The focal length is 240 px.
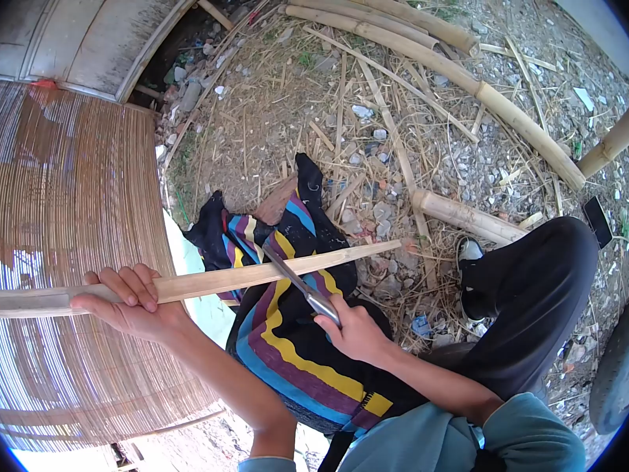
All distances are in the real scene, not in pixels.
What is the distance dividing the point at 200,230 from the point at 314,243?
0.642 m

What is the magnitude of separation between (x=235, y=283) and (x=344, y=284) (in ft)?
1.560

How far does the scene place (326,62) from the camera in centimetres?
85.4

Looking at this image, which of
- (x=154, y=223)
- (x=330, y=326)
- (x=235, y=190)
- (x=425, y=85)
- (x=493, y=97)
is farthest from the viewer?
(x=154, y=223)

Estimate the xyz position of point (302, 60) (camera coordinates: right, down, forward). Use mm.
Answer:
(-48, -806, 899)

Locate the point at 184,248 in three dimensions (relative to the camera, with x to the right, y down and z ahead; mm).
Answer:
(-770, 79, 1288)

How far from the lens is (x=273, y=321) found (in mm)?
487

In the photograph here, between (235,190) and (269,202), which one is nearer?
(269,202)

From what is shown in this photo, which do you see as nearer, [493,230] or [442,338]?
[493,230]

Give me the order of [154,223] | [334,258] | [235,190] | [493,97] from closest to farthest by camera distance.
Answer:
[334,258], [493,97], [235,190], [154,223]

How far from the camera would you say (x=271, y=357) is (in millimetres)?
405

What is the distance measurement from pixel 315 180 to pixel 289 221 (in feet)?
0.569

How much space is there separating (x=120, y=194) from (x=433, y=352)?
5.317 feet

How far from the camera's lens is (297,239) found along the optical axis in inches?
33.16

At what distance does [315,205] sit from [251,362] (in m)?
0.569

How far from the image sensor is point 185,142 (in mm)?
1308

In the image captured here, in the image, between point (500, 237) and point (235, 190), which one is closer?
point (500, 237)

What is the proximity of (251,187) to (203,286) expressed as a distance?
0.878 meters

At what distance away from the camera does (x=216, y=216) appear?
108.9 cm

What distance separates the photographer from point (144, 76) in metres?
1.515

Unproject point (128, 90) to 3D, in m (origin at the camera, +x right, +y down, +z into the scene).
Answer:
(-1.360, -1.048, 1.121)

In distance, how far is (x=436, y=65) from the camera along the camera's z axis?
0.610m

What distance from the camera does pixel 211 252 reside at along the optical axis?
3.458 ft
